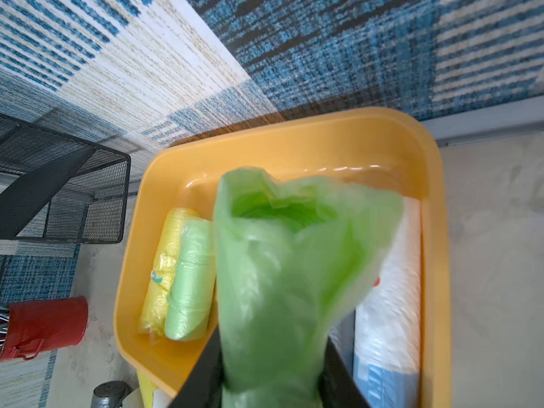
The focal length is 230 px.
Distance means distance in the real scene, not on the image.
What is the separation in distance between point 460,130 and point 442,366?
0.19 m

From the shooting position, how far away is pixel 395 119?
166 millimetres

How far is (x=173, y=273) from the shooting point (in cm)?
29.8

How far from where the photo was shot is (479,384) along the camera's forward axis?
169 millimetres

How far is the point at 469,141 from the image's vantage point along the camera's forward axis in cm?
20.5

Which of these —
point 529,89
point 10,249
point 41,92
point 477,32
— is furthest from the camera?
point 10,249

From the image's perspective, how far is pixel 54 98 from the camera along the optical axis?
10.21 inches

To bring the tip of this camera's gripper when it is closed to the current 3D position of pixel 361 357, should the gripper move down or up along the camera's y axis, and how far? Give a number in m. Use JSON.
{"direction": "down", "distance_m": 0.057}

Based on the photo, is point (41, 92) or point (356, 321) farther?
point (41, 92)

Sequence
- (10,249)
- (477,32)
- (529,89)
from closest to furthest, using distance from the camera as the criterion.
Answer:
1. (477,32)
2. (529,89)
3. (10,249)

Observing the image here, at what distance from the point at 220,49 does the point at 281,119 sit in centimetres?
9.9

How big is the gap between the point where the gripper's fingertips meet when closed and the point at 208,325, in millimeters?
240

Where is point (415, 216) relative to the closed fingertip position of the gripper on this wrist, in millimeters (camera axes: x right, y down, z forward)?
(110, -41, 80)

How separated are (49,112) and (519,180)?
49.5 centimetres

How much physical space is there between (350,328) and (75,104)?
371 millimetres

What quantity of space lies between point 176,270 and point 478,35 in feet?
1.12

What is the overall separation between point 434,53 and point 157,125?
301mm

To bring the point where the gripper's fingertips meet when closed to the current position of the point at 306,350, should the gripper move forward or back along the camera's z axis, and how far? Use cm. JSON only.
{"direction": "back", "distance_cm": 2.7}

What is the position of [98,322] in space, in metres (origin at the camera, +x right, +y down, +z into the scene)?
(-0.351, 0.223, 0.454)

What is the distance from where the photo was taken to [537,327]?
161 mm

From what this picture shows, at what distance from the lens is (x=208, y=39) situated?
0.586 feet

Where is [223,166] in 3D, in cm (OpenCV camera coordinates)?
(-6.7, -4.8, 31.2)

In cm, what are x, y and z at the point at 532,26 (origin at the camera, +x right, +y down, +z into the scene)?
(16.8, -10.7, 15.0)

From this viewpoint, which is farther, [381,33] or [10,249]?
[10,249]

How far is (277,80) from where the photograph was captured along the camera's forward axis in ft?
0.69

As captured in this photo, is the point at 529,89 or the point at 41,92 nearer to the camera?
the point at 529,89

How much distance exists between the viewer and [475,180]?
19.4cm
